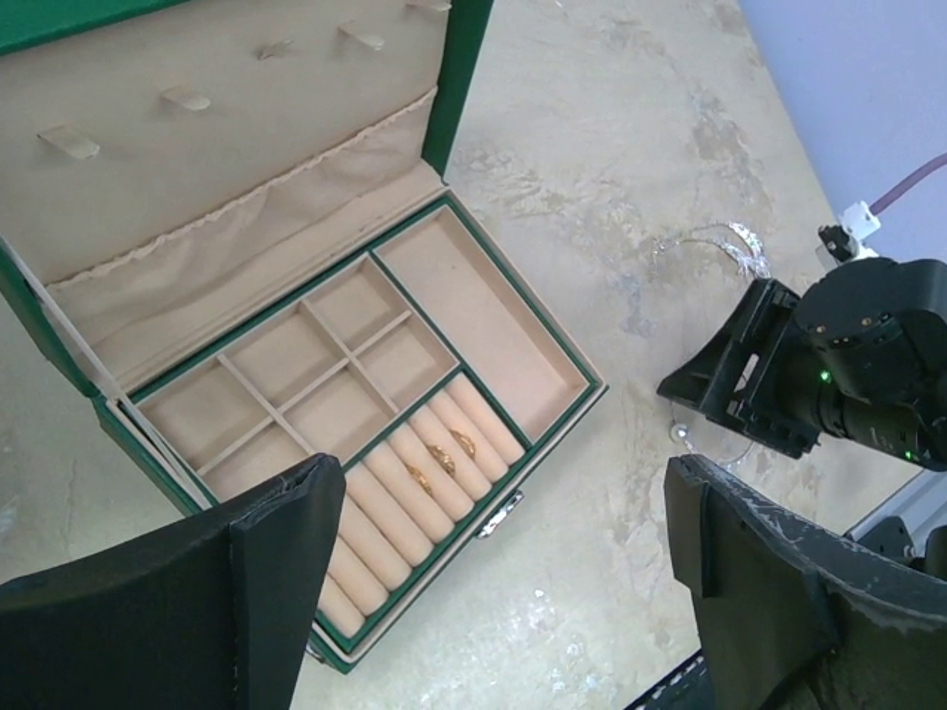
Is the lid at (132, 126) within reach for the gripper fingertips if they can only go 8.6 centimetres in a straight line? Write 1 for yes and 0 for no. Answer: 0
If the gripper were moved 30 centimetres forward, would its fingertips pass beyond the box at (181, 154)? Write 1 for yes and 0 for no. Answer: 1
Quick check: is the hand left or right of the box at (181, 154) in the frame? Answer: right
